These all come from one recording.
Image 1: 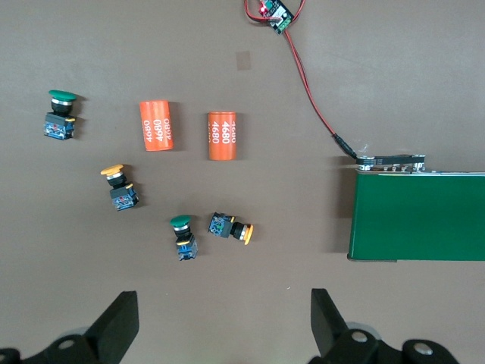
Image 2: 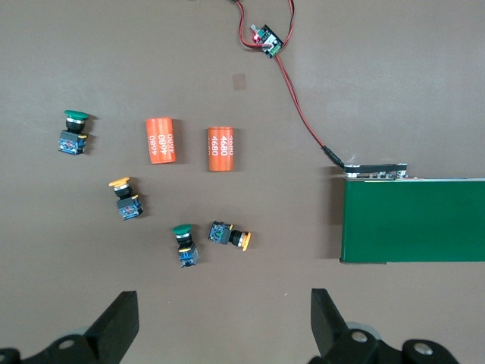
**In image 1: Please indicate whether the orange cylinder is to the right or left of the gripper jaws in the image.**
Left

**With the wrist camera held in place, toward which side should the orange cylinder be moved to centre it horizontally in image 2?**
Right

